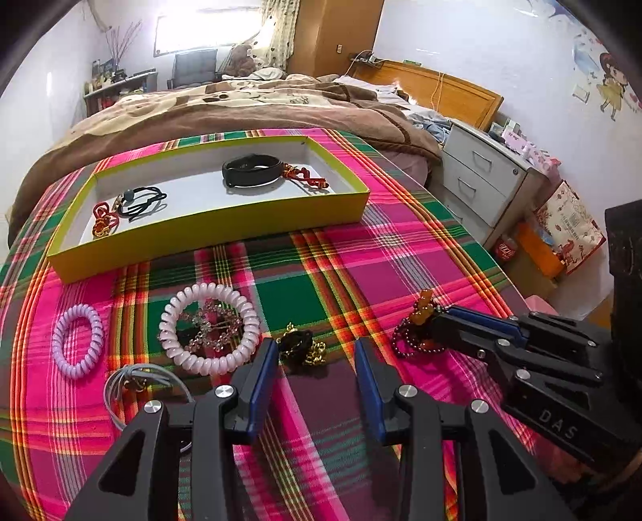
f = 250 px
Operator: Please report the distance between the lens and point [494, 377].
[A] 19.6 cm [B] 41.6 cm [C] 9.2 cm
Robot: C
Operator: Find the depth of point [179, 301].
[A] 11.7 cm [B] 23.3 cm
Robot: A
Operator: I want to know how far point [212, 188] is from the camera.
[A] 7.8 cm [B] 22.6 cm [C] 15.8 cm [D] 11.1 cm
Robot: B
